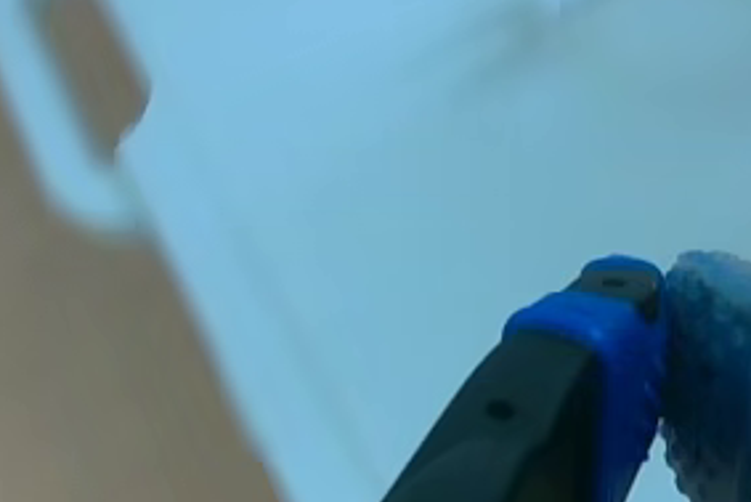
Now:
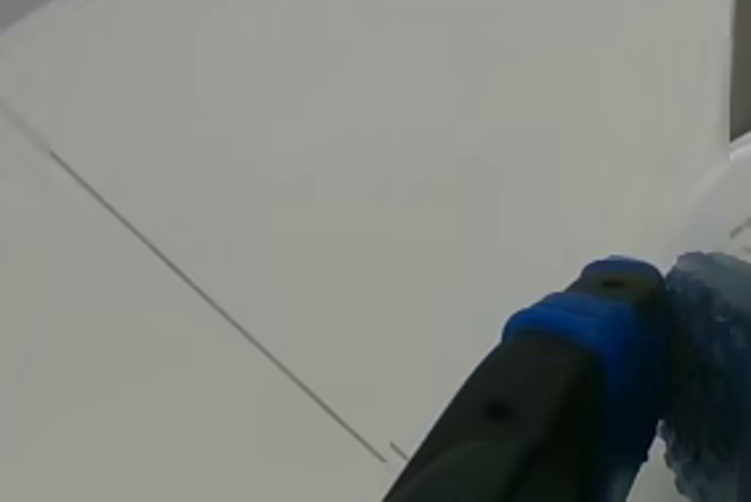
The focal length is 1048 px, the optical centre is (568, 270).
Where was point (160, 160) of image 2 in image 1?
out of view
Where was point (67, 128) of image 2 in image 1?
out of view
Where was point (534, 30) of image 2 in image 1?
out of view
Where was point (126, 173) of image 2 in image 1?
out of view
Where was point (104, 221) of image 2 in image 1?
out of view
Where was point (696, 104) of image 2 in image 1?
out of view
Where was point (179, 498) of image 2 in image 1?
out of view
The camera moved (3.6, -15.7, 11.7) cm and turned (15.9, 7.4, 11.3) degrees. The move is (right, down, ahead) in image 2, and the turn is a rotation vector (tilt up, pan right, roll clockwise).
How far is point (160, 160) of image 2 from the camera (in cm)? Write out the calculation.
Same point in image 1: out of view, so can't triangulate
Estimated depth ≈ 40.8 cm
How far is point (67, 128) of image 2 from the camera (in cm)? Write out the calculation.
Same point in image 1: out of view, so can't triangulate
Estimated depth ≈ 42.8 cm
